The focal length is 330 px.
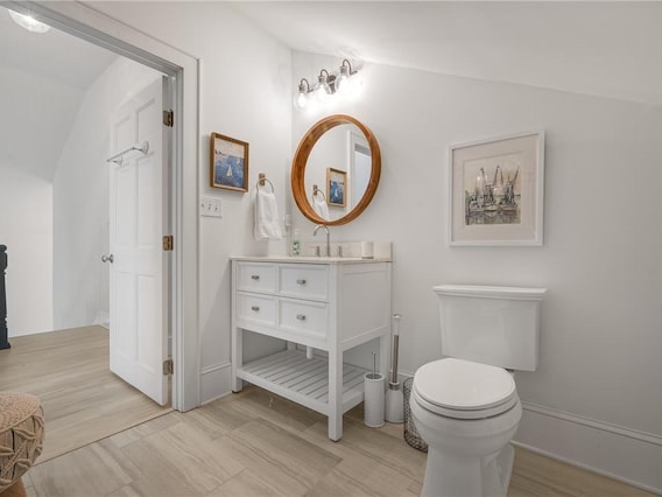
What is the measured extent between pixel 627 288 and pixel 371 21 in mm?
1750

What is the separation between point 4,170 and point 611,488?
475 centimetres

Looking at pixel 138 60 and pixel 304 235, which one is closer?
pixel 138 60

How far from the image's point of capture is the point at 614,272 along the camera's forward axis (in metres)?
1.33

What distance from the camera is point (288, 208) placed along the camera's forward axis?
2488 mm

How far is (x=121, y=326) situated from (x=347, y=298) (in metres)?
1.64

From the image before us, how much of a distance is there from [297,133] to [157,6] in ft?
3.50

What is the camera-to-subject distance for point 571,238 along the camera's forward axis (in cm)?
142

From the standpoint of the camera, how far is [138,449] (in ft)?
4.93

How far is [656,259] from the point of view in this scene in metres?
1.25

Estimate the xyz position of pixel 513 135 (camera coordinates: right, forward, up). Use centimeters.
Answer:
(87, 154, 53)

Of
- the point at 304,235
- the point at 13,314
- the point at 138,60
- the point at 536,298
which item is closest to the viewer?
the point at 536,298

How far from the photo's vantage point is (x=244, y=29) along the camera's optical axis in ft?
7.02

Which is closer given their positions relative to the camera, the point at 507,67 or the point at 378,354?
the point at 507,67

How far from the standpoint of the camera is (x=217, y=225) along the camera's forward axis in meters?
2.02

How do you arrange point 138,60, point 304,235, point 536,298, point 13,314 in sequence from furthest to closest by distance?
point 13,314
point 304,235
point 138,60
point 536,298

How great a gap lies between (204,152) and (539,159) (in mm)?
1767

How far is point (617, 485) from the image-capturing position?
127 centimetres

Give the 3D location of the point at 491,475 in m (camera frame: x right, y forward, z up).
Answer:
(0.56, 1.14, -0.79)

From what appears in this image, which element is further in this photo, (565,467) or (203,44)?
(203,44)

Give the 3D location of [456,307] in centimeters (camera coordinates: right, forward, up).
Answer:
(58, 150, -27)

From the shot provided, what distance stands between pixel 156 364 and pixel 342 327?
116cm

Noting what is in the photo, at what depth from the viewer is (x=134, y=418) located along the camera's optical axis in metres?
1.78
